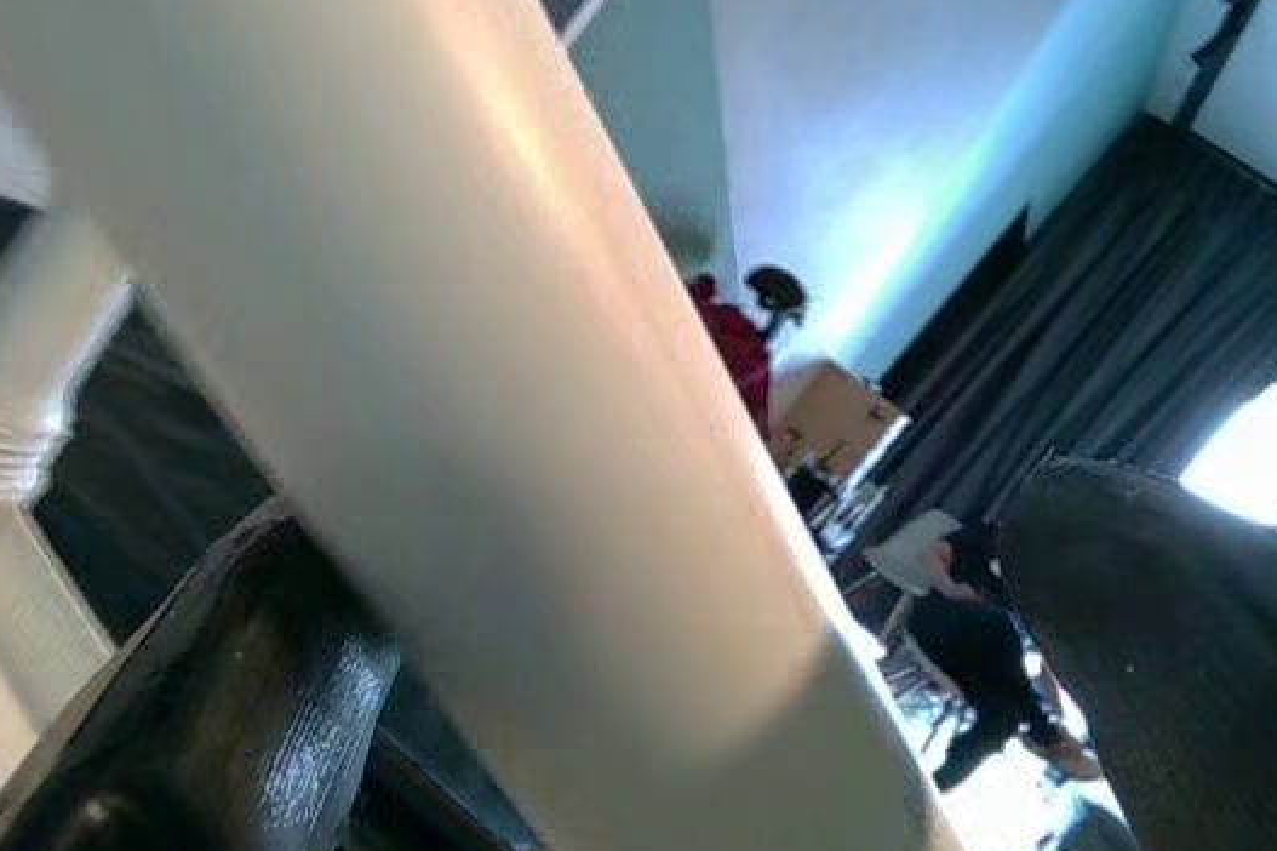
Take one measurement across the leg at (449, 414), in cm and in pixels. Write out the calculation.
True size ≈ 3.3 cm
Edge pixels: (304, 515), (668, 262)
Size in pixels = √((668 - 304)² + (515 - 262)²) = 443 px
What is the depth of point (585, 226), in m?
0.064
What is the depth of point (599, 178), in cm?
6.7
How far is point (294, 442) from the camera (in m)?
0.068
